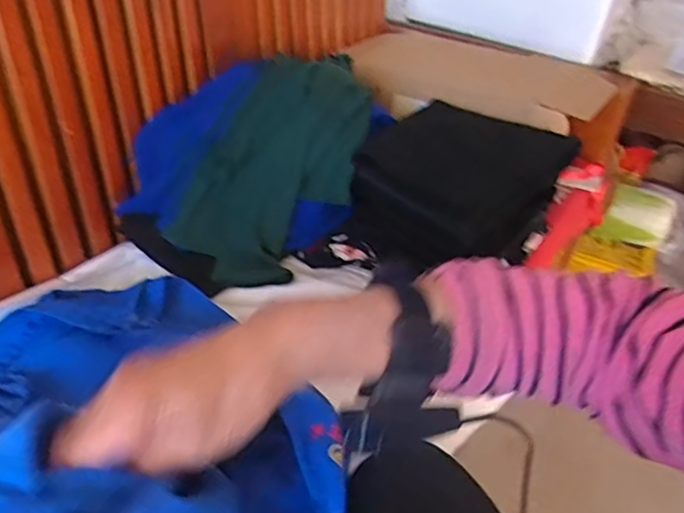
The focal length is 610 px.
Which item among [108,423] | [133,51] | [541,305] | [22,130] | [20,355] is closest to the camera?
[108,423]

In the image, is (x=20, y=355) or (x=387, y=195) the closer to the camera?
(x=20, y=355)

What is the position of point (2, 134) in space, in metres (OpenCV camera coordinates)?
(-0.386, -0.138, 0.688)

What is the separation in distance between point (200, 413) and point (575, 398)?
0.22 metres

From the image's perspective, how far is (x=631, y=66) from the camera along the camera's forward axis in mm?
1413

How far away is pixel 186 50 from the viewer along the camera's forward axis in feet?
2.92

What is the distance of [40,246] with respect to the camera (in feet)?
2.49

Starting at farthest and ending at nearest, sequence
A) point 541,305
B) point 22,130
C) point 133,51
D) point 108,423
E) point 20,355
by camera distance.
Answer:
point 133,51 → point 22,130 → point 20,355 → point 541,305 → point 108,423

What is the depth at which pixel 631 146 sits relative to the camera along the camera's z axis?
5.519ft

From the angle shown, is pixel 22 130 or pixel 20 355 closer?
pixel 20 355

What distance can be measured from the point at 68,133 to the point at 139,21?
0.18 meters

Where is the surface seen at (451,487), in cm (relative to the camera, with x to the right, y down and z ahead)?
(9.0, 18.9, 49.6)

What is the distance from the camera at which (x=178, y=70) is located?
0.89 metres

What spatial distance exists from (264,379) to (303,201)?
1.693 feet

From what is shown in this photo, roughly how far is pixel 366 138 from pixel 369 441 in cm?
54.7

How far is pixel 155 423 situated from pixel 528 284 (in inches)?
8.53

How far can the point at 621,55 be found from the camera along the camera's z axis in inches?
59.04

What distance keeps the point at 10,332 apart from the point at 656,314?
1.995 ft

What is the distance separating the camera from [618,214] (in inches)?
59.39

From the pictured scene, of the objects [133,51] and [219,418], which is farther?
[133,51]

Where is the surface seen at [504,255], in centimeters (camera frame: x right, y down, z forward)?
(23.7, -0.2, 88.4)

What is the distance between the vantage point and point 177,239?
81.3 cm

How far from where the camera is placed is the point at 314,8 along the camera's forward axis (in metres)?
1.11
